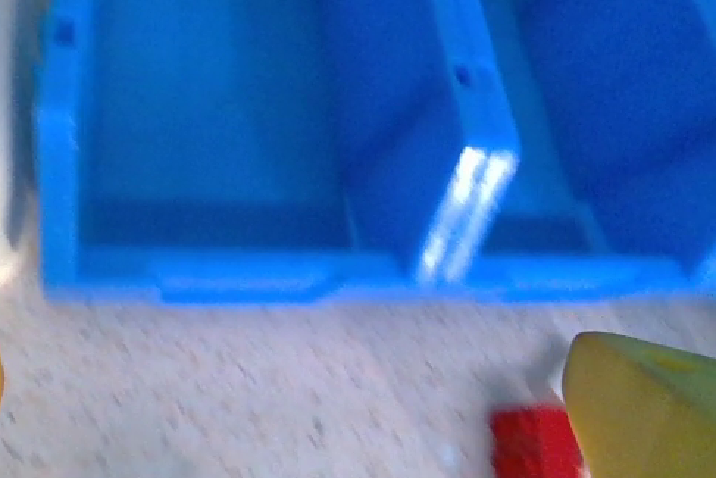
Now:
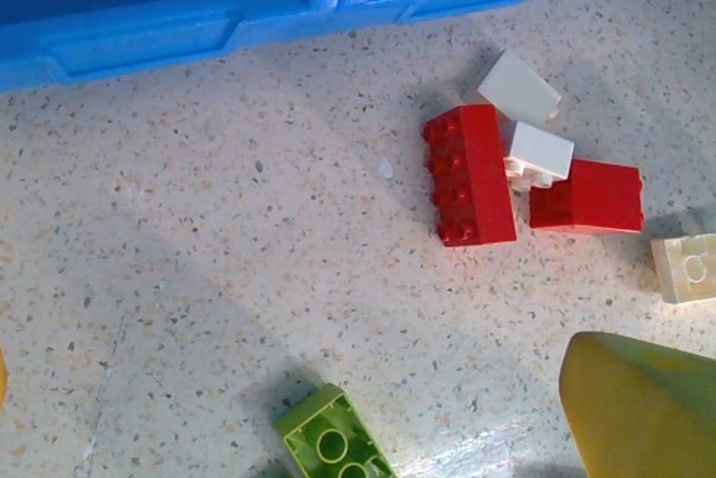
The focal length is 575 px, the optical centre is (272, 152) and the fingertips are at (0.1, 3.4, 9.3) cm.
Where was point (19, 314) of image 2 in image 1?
out of view
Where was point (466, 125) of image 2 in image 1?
[539, 427]
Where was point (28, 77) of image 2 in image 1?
[126, 294]
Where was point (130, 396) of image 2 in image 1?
out of view
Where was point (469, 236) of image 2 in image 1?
out of view
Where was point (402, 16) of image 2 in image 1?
[487, 300]
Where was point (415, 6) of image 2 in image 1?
[502, 293]
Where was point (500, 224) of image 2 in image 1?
out of view
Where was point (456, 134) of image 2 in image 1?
[527, 433]
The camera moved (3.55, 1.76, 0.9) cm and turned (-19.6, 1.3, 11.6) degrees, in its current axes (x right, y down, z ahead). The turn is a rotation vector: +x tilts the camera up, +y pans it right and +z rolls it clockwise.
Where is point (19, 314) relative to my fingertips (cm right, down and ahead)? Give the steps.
Match in image 1: out of view, so can't triangulate
Depth by eye ≈ 23.4 cm
Right of the camera = (x − centre x) × depth / focal length = (19 − 272) × 23.4 / 575 = -10.3 cm
Down from the camera = (y − centre y) × depth / focal length = (314 − 152) × 23.4 / 575 = 6.6 cm
Offset = (right, down, depth) − fingertips = (-10.3, 6.6, 23.4) − (0.1, 3.4, 9.3) = (-10.4, 3.2, 14.1) cm
Would closing now pinch that exact spot? no
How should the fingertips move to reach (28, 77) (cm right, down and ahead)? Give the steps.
Match in image 1: (126, 294)
Lens distortion: small
Without the rotation = (126, 294) rotated by (19.6, -1.3, -11.6) degrees = (128, 123)
Parallax in x = 128 − 28 = 100 px
Pixels from centre = 128 − 272 = -144 px
Depth = (focal length × move right − pixels from centre × move ahead) / parallax = (575 × 3.55 − (-144) × 0.9) / 100 = (2041.25 − (-129.6)) / 100 = 2170.85 / 100 = 21.7 cm
Right of the camera = (x − centre x) × depth / focal length = (28 − 272) × 21.7 / 575 = -9.2 cm
Down from the camera = (y − centre y) × depth / focal length = (77 − 152) × 21.7 / 575 = -2.8 cm
Offset = (right, down, depth) − fingertips = (-9.2, -2.8, 21.7) − (0.1, 3.4, 9.3) = (-9.3, -6.2, 12.4) cm
Would closing now pinch that exact spot? no
